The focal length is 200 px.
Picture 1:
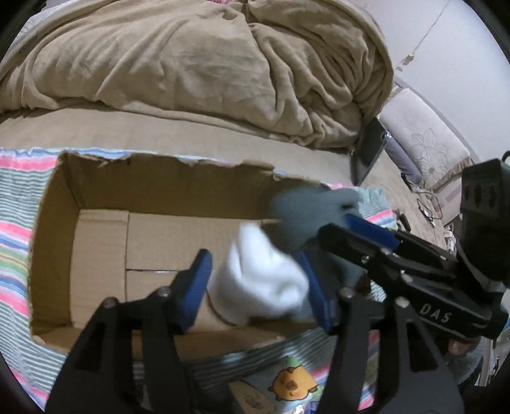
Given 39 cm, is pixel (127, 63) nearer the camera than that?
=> yes
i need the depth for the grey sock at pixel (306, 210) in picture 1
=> Along the camera's viewing axis, the grey sock at pixel (306, 210) in picture 1 is 16.8 cm out.
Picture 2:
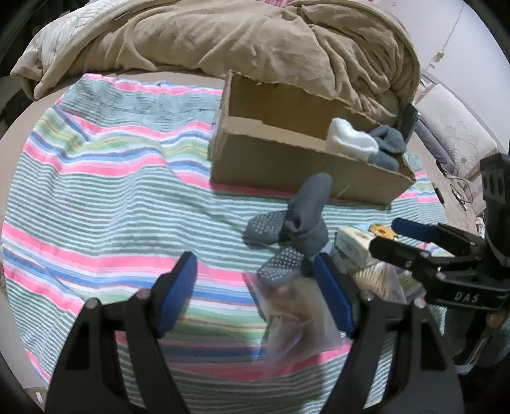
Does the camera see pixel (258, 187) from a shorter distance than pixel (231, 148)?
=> no
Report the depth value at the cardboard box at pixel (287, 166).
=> The cardboard box at pixel (287, 166) is at a depth of 16.3 cm.
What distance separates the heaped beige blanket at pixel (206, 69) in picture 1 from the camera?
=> The heaped beige blanket at pixel (206, 69) in picture 1 appears at a camera distance of 26.1 cm.
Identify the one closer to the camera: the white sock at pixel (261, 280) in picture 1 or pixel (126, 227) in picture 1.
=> Between the white sock at pixel (261, 280) in picture 1 and pixel (126, 227) in picture 1, the one that comes first in depth is the white sock at pixel (261, 280) in picture 1.
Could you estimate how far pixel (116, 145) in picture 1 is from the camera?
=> Pixel (116, 145) in picture 1 has a depth from the camera of 22.2 cm.
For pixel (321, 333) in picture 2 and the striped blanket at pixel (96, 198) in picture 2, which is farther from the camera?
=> Of pixel (321, 333) in picture 2 and the striped blanket at pixel (96, 198) in picture 2, the one with the larger depth is the striped blanket at pixel (96, 198) in picture 2.
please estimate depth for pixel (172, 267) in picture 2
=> The camera sees pixel (172, 267) in picture 2 at a depth of 12.3 cm.
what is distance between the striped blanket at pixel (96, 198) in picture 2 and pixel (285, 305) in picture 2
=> The actual distance between the striped blanket at pixel (96, 198) in picture 2 and pixel (285, 305) in picture 2 is close to 19.3 cm.
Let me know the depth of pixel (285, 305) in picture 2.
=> The depth of pixel (285, 305) in picture 2 is 12.6 cm.
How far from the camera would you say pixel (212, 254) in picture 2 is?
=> Along the camera's viewing axis, pixel (212, 254) in picture 2 is 14.3 cm out.
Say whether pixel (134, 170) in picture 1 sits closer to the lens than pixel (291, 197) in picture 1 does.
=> yes
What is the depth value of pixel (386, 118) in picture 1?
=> The estimated depth of pixel (386, 118) in picture 1 from the camera is 105.0 cm.
